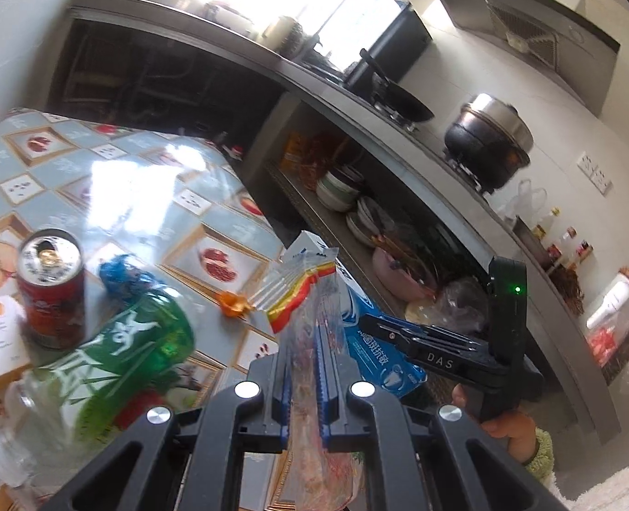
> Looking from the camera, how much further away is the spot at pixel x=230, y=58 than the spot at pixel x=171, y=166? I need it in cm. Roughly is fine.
44 cm
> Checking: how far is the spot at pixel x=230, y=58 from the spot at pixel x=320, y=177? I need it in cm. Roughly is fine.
65 cm
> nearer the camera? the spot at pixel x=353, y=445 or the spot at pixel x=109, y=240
the spot at pixel x=353, y=445
